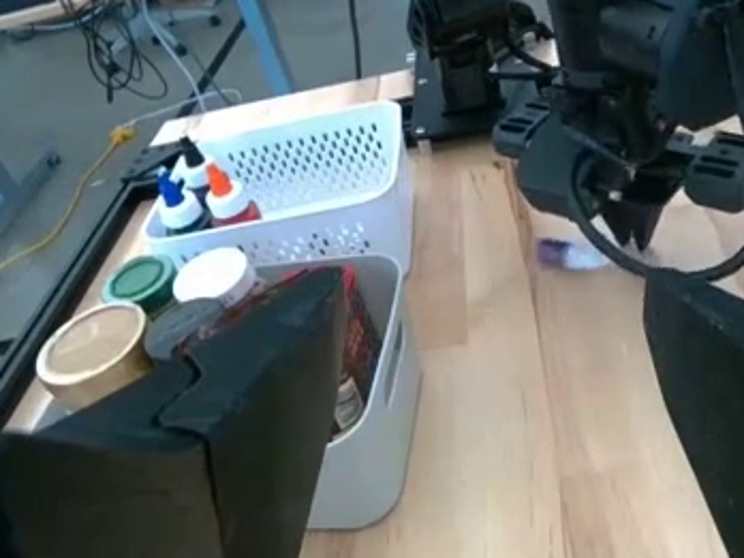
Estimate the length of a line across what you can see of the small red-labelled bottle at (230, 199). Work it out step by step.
Physical span ~ 3.9 cm
Edges: (223, 172), (237, 224)
Span in the image = sqrt((237 - 223)**2 + (224 - 172)**2) = 54 px
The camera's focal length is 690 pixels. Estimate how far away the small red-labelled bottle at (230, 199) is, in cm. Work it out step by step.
Depth = focal length * physical span / span in the image = 690 * 3.9 / 54 = 49.8 cm
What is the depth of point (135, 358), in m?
0.357
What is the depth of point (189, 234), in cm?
49.4
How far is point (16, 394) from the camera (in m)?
0.512
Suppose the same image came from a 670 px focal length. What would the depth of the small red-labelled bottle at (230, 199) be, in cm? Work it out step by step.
Depth = focal length * physical span / span in the image = 670 * 3.9 / 54 = 48.4 cm
